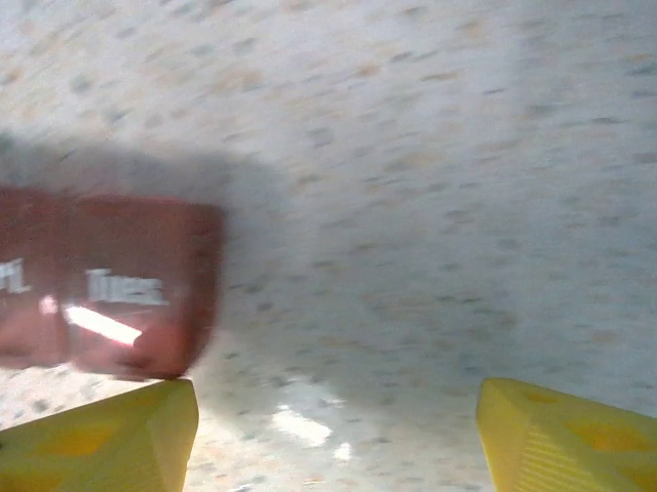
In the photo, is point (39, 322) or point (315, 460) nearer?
point (39, 322)

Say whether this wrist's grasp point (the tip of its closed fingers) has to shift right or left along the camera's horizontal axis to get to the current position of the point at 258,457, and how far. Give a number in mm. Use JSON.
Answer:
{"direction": "left", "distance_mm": 21}

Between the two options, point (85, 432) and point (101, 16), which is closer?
point (85, 432)

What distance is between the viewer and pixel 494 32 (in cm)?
9.4

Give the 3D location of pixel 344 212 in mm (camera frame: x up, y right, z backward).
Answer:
(9, 4, -101)

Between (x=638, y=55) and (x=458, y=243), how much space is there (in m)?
0.059

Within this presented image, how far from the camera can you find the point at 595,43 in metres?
0.092

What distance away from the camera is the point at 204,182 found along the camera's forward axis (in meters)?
0.103

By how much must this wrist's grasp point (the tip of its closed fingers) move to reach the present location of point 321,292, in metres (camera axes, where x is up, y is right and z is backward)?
(0.024, -0.003, -0.011)

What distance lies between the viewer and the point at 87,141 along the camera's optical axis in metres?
0.104

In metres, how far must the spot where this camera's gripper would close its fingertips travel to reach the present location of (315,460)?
0.029

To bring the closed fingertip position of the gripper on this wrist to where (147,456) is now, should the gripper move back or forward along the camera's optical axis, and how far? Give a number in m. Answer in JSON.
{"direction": "back", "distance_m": 0.023}

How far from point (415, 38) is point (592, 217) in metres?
0.061

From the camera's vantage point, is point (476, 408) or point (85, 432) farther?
point (476, 408)

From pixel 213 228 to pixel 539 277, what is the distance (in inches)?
3.23

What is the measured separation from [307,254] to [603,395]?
0.084 meters

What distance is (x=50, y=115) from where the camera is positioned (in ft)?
0.341

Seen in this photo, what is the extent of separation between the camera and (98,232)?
8.3 cm

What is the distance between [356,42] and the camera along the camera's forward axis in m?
0.096

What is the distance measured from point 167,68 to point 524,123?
0.291 feet

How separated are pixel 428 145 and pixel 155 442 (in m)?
0.087

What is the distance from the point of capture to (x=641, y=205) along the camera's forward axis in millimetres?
96

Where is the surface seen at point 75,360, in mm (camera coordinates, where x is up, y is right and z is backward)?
(-25, -58, -90)

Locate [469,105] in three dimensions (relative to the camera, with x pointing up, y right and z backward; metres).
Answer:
(0.035, 0.034, -0.096)

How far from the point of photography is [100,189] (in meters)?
0.105
